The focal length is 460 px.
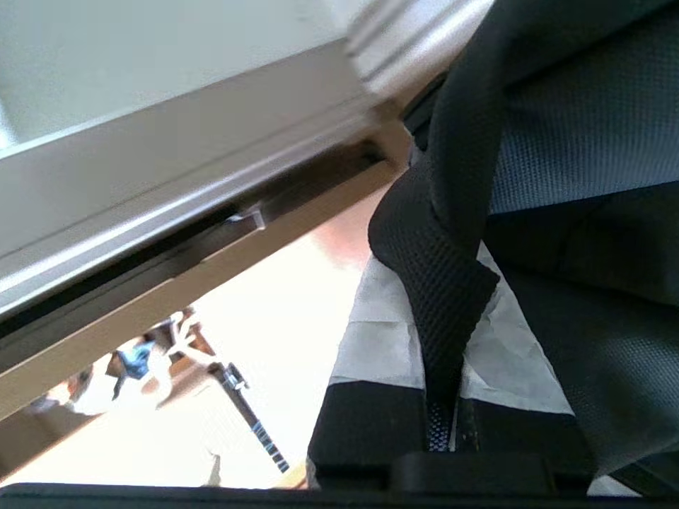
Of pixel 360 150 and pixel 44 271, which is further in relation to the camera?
pixel 360 150

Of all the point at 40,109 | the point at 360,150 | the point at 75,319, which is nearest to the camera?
the point at 40,109

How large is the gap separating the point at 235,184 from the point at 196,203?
5.4 cm

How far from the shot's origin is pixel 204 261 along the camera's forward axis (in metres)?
0.69

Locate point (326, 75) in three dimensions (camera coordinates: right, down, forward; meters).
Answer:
(-0.017, -0.248, 0.636)

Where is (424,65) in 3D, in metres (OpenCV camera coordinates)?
(0.103, -0.231, 0.547)

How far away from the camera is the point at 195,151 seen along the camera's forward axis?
0.56m

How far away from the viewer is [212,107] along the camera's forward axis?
570mm

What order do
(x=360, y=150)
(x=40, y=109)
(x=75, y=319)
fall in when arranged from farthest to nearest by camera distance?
(x=360, y=150), (x=75, y=319), (x=40, y=109)

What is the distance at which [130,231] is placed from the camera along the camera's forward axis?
542mm

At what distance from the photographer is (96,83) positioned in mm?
507

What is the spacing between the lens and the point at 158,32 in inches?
21.24

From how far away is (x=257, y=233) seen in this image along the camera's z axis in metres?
0.72

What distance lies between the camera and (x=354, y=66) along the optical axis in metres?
0.65

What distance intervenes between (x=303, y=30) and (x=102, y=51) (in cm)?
25.0

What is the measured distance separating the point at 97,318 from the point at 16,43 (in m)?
0.33

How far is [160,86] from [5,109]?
5.74 inches

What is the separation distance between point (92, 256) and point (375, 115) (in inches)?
16.49

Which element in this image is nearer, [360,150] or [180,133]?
[180,133]

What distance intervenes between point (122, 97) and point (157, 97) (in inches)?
1.38

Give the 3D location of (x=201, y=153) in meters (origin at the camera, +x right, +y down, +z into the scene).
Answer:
(-0.163, -0.122, 0.564)

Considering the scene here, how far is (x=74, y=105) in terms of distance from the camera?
1.628ft
